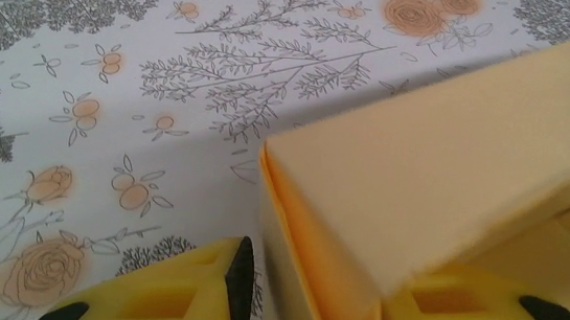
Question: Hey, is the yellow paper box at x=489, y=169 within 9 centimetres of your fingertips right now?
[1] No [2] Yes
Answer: 2

